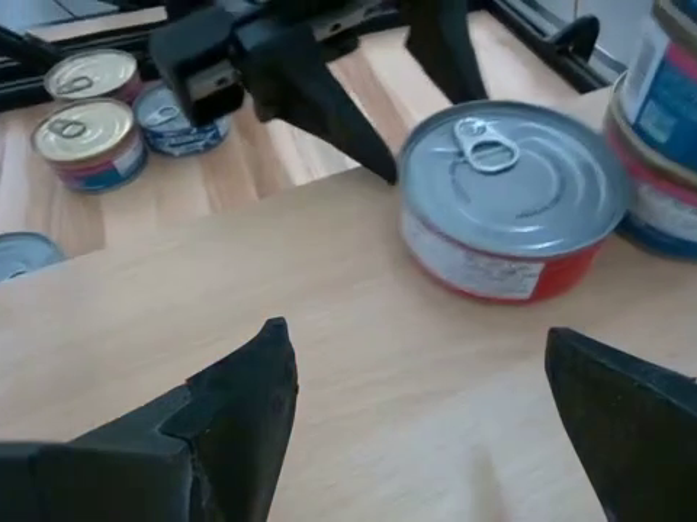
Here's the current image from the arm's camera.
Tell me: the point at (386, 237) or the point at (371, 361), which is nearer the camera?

The point at (371, 361)

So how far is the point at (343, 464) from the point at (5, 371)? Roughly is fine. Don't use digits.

Twelve centimetres

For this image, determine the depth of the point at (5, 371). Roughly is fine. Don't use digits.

Seventeen centimetres

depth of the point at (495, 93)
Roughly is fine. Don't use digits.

Fifty centimetres

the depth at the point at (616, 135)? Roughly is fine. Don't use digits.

Seventeen centimetres

